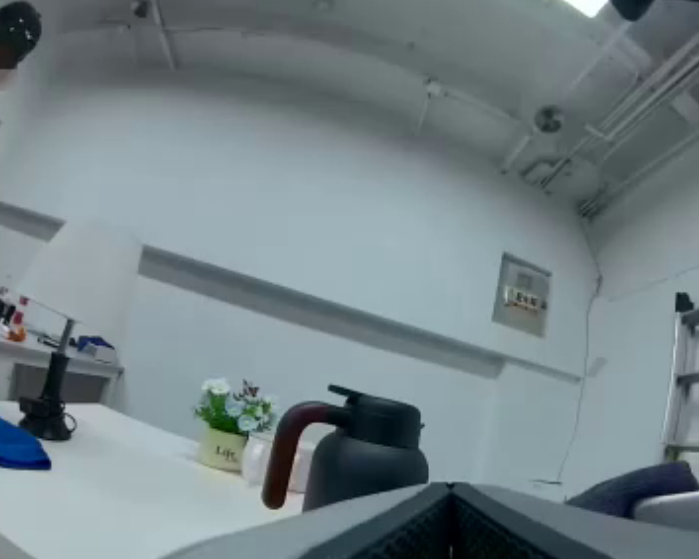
Roughly how far is the spot at pixel (478, 253) from the spot at pixel (186, 263) in the actual scene? I need it in m. Leave out the unit.
1.99
If I'm looking through this camera, how far away is the spot at pixel (551, 313)? I need it in m. Leave out the unit.
1.91
How far is the spot at pixel (186, 263) from where the picture was taken? I need it in m. Leave out the unit.
2.00
Please estimate how far the spot at pixel (595, 315) lies from the spot at pixel (409, 348). I need it in m. Leave out the unit.
1.59
